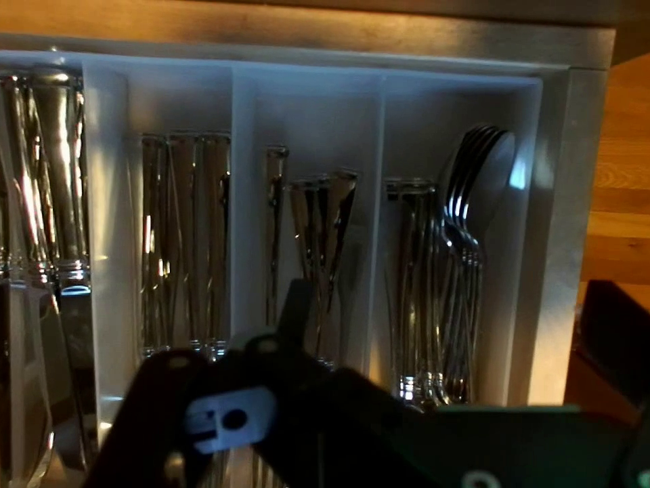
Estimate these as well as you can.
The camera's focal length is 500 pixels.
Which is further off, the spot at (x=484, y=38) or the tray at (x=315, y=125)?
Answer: The tray at (x=315, y=125).
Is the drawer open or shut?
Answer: It is open.
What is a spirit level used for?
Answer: A spirit level is used to check whether a surface is level or upright.
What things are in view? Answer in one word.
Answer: Cutlery
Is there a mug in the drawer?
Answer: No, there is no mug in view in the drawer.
